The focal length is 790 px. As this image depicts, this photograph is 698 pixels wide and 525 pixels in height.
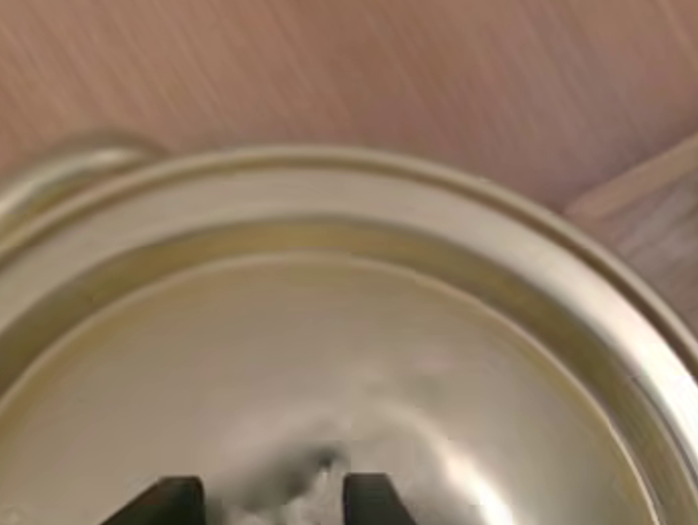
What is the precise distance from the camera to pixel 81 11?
0.247 meters

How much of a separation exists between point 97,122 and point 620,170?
16.1 cm

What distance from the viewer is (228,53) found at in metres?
0.247

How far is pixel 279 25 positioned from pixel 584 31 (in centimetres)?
9.5

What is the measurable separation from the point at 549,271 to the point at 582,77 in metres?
0.113

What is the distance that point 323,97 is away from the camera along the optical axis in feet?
0.808

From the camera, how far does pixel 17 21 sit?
245 millimetres

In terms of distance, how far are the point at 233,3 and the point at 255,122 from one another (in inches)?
1.49

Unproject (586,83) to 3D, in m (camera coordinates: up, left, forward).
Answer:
(0.056, -0.074, 0.251)

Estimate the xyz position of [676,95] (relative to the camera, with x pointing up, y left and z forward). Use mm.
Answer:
(52, -104, 251)

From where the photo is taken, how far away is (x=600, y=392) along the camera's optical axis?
0.162 meters

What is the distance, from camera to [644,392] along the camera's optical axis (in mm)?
160

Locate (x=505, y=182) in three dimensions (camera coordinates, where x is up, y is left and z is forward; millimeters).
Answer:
(24, -48, 244)

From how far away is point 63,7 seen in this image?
0.247 meters

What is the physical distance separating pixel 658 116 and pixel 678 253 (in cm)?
4.6

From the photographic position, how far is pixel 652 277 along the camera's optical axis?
0.233m

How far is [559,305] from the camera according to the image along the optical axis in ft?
0.530
